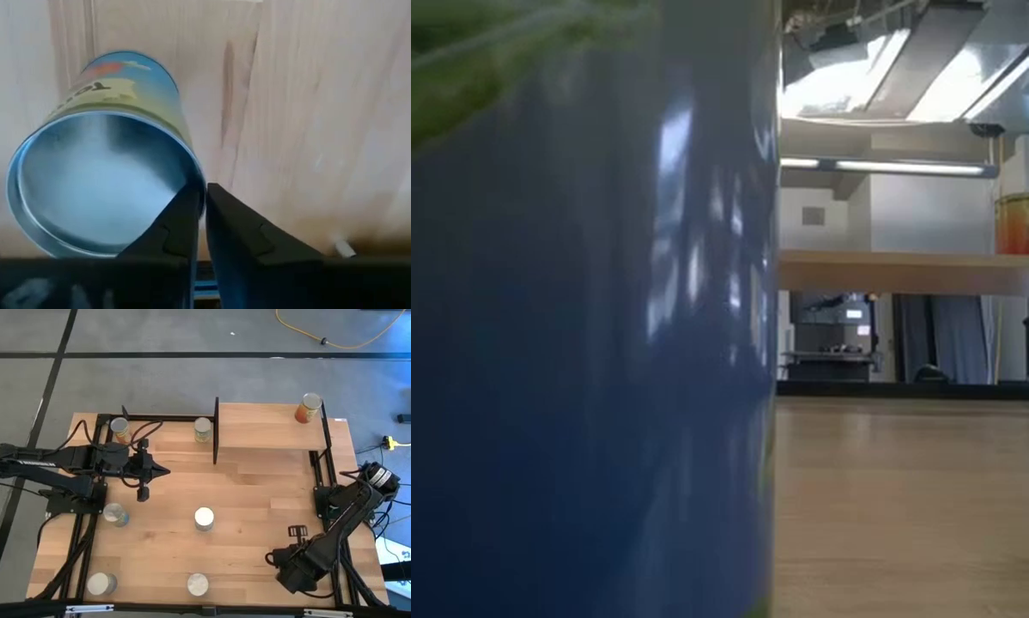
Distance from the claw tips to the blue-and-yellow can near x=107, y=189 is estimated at 4 cm.
